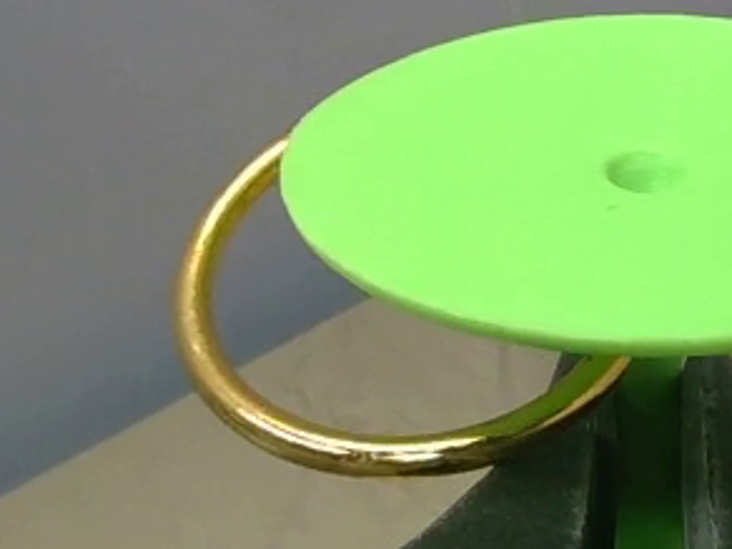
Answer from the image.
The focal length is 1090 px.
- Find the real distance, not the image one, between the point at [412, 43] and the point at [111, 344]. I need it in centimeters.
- 20.6 centimeters
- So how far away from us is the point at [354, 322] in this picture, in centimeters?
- 57.7 centimeters
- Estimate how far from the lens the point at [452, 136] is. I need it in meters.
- 0.120 meters
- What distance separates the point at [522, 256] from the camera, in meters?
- 0.102 meters
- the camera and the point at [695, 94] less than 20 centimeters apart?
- Yep
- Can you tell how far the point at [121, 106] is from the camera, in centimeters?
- 50.6 centimeters
